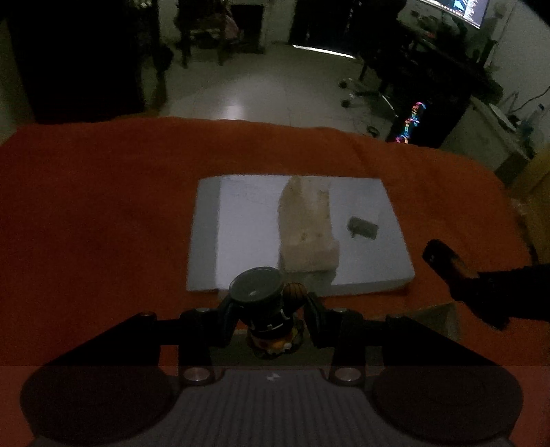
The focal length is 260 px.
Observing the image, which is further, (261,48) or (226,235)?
(261,48)

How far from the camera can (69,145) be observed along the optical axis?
51.2cm

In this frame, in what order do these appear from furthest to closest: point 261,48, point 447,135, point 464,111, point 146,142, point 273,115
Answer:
point 261,48 > point 273,115 > point 447,135 > point 464,111 > point 146,142

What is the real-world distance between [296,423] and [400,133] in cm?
157.8

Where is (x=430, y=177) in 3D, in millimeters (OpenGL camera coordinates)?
(440, 178, -610)

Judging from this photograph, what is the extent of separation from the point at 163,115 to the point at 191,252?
1.33 m

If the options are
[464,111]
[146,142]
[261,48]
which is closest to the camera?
[146,142]

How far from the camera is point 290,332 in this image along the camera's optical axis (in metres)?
0.14

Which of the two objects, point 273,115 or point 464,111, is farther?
point 273,115

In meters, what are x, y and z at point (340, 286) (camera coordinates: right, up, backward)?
(0.109, -0.075, -0.407)

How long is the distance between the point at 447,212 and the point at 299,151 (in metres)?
0.41

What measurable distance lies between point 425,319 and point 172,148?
0.60 metres

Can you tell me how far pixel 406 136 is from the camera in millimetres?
1212

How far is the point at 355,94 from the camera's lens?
5.107 feet

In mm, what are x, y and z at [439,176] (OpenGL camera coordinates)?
(483, 186, -618)

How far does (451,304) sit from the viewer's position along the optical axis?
283 millimetres

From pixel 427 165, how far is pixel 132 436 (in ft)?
2.64

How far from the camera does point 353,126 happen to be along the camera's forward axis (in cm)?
146.8

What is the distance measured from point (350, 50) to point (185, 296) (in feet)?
10.02

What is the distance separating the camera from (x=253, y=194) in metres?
0.49

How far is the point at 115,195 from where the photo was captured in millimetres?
453

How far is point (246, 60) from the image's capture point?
188.1 cm

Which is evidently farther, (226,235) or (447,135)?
(447,135)
